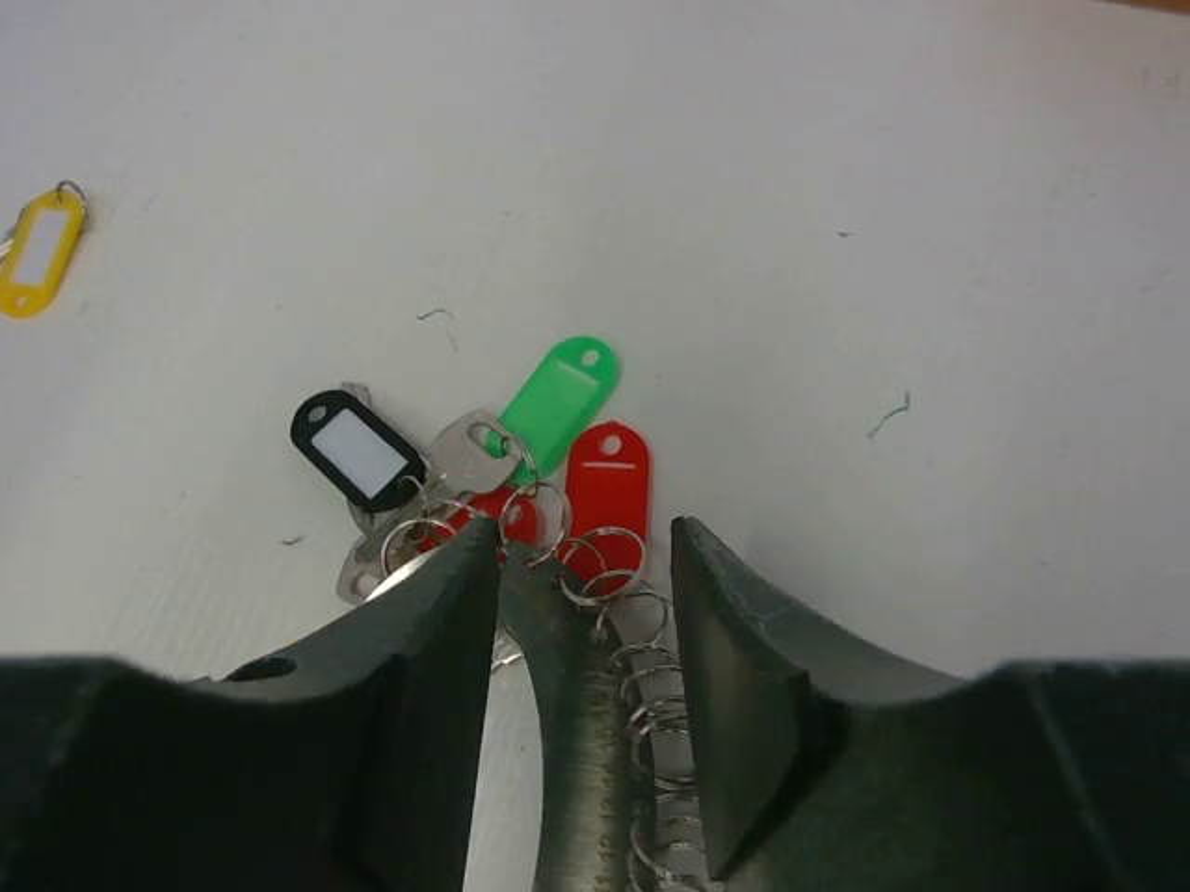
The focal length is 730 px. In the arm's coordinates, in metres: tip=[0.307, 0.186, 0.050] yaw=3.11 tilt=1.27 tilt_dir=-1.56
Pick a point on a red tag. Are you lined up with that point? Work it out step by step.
Red tag: pixel (608, 474)
Going straight down, the gripper lands at: (606, 568)
Offset right in the image ≈ 0.001 m
Offset up in the image ≈ 0.026 m
Image right, in the arm's axes = (cos(yaw), sin(yaw)) = (cos(3.11), sin(3.11)) = (-1.000, 0.032)
Image up, in the arm's axes = (-sin(yaw), cos(yaw)) = (-0.032, -1.000)
Move = offset right × image right + offset up × image up = 0.001 × (-1.000, 0.032) + 0.026 × (-0.032, -1.000) = (-0.002, -0.026) m
Target = tip + move = (0.307, 0.186) + (-0.002, -0.026) = (0.305, 0.160) m
Length of the move = √((-0.002)² + (-0.026)²) = 0.026 m
Lined up (within 0.02 m)? 0.026 ≥ 0.02, so no
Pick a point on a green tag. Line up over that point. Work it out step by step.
Green tag: pixel (564, 394)
Going straight down, the gripper lands at: (606, 568)
Offset right in the image ≈ -0.012 m
Offset up in the image ≈ 0.051 m
Image right, in the arm's axes = (cos(yaw), sin(yaw)) = (cos(3.11), sin(3.11)) = (-1.000, 0.032)
Image up, in the arm's axes = (-sin(yaw), cos(yaw)) = (-0.032, -1.000)
Move = offset right × image right + offset up × image up = -0.012 × (-1.000, 0.032) + 0.051 × (-0.032, -1.000) = (0.010, -0.051) m
Target = tip + move = (0.307, 0.186) + (0.010, -0.051) = (0.317, 0.135) m
Length of the move = √(0.010² + (-0.051)²) = 0.052 m
Lined up before the move (within 0.02 m)? 0.052 ≥ 0.02, so no
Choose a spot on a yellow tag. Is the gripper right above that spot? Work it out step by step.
Yellow tag: pixel (51, 218)
Going straight down, the gripper lands at: (606, 568)
Offset right in the image ≈ -0.196 m
Offset up in the image ≈ 0.132 m
Image right, in the arm's axes = (cos(yaw), sin(yaw)) = (cos(3.11), sin(3.11)) = (-1.000, 0.032)
Image up, in the arm's axes = (-sin(yaw), cos(yaw)) = (-0.032, -1.000)
Move = offset right × image right + offset up × image up = -0.196 × (-1.000, 0.032) + 0.132 × (-0.032, -1.000) = (0.192, -0.138) m
Target = tip + move = (0.307, 0.186) + (0.192, -0.138) = (0.499, 0.048) m
Length of the move = √(0.192² + (-0.138)²) = 0.236 m
Lined up (within 0.02 m)? 0.236 ≥ 0.02, so no
